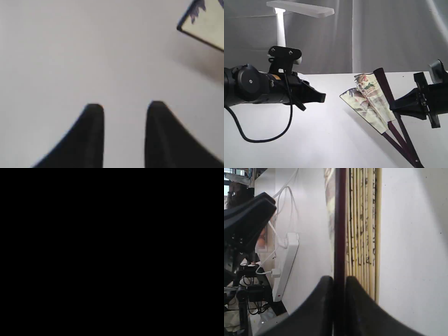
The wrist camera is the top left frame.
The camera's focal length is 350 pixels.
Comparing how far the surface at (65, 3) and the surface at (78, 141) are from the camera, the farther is the surface at (65, 3).
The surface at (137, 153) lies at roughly 265 mm from the camera.
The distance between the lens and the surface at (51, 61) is 299 mm.
